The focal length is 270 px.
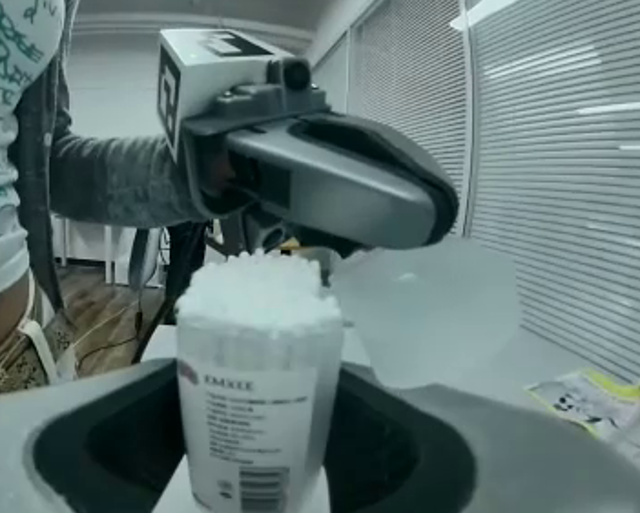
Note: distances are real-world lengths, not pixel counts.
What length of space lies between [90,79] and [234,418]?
3.845m

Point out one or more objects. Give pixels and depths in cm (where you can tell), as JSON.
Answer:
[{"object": "translucent lid", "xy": [433, 298]}, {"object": "cotton swab container", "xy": [254, 393], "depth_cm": 6.5}]

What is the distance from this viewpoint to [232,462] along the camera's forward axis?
0.224 feet

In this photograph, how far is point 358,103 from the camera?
5.838 ft

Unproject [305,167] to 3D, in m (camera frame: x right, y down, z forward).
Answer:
(-0.005, -0.036, 0.108)

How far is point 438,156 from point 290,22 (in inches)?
116.63

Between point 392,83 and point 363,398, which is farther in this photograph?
point 392,83

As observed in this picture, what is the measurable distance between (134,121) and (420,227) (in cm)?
348.0

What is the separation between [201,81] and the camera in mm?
119

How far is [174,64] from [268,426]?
0.568ft

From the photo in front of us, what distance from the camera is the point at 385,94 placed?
4.902 feet

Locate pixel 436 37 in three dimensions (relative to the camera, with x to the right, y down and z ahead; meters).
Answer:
(0.611, -1.003, 1.073)

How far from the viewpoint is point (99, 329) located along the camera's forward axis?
1.560 metres

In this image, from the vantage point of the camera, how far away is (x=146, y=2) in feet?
6.379

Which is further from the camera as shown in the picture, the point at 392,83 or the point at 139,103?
the point at 139,103

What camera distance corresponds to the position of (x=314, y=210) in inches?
4.58

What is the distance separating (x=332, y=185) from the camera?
4.16 inches

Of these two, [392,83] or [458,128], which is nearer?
[458,128]
